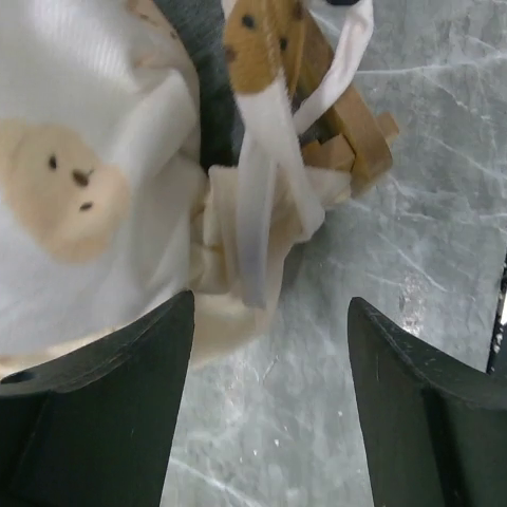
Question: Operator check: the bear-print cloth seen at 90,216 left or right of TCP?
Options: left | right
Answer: left

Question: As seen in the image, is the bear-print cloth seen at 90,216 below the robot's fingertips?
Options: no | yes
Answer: no

